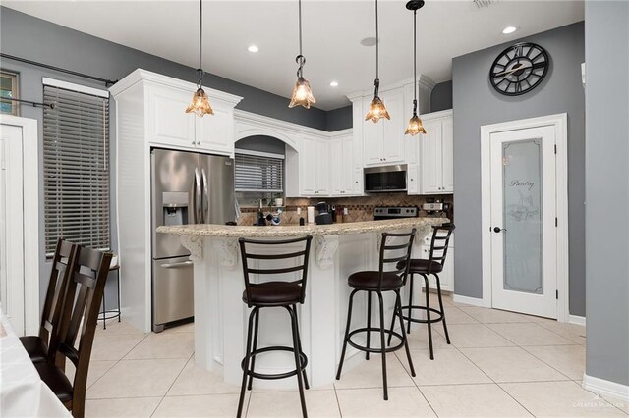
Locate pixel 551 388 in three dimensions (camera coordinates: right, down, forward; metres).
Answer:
(1.62, 1.23, 2.26)

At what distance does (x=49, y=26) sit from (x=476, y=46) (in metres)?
4.54

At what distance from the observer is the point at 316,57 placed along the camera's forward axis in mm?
4125

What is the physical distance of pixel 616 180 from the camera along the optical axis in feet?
7.01

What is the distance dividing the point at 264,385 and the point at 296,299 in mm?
815

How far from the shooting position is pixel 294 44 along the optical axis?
379cm

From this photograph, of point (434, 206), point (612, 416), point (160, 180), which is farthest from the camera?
point (434, 206)

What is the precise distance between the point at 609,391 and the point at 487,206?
2.18 metres

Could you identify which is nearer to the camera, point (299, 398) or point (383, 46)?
point (299, 398)

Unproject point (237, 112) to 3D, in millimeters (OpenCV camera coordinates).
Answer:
(-1053, -1321, 4516)

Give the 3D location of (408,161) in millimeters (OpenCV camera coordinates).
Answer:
(1380, -701, 4867)

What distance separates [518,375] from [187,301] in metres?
3.08

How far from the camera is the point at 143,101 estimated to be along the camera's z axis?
10.7 ft

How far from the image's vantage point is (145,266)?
333cm

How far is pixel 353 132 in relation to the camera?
18.2 ft

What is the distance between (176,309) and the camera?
347 centimetres

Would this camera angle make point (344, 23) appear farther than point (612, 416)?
Yes

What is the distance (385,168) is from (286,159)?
1.73m

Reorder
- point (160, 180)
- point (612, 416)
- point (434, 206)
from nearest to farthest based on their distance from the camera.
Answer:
point (612, 416) < point (160, 180) < point (434, 206)

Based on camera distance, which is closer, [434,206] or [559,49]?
[559,49]

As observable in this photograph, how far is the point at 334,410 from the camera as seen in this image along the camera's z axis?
6.66ft

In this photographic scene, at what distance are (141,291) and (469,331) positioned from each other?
10.9 ft

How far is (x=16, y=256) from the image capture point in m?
3.03
